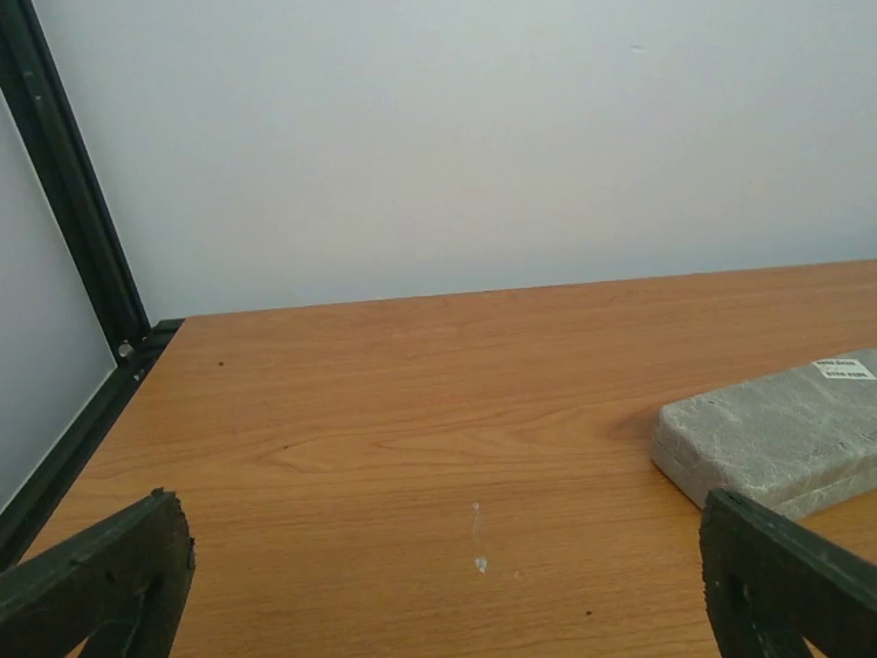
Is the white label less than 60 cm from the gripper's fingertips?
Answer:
Yes.
